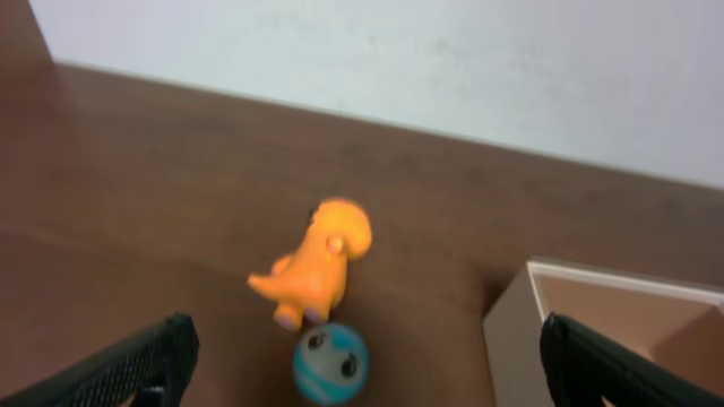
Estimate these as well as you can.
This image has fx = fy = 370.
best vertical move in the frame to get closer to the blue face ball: down
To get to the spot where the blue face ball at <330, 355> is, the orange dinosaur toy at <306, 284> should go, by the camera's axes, 25 millimeters to the right, 43 millimeters down and 42 millimeters back.
